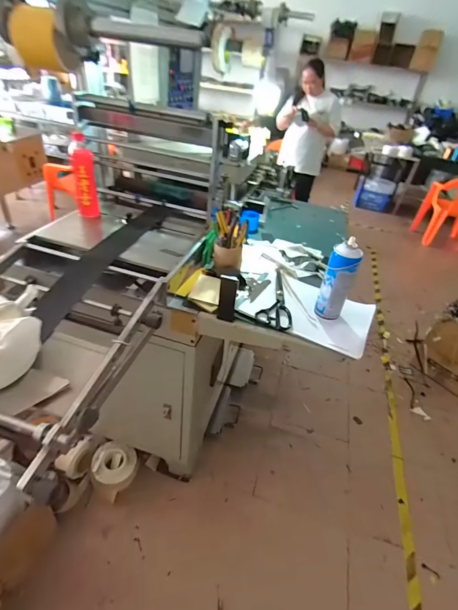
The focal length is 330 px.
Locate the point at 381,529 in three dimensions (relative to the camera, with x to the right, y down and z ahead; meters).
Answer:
(0.593, 0.876, 1.276)

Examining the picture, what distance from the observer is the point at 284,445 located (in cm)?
154.2

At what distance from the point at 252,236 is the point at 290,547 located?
1.158 m

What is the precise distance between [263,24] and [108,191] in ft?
4.069

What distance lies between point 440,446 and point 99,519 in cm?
155.1

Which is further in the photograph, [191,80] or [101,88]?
[191,80]

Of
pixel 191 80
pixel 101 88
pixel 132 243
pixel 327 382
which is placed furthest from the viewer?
pixel 327 382

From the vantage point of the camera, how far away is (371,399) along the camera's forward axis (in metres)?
1.765

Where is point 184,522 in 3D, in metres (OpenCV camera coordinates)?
(-0.171, 0.832, 1.255)

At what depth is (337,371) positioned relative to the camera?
1.957 m

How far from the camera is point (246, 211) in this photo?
1.193m

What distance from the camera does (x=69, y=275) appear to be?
78.9 cm

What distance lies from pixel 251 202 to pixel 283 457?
1121 millimetres

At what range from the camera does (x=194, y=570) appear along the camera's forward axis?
3.766 feet

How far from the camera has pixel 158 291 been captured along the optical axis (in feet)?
2.536

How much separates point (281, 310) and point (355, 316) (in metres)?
0.192

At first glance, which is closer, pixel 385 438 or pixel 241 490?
pixel 241 490

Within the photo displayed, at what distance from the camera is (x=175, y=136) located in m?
1.027

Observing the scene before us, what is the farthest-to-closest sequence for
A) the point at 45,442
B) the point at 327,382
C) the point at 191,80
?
1. the point at 327,382
2. the point at 191,80
3. the point at 45,442

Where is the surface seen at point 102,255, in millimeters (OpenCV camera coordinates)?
(-324, -127, 837)

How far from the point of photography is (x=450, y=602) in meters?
1.129

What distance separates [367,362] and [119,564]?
5.187ft

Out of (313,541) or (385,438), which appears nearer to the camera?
(313,541)
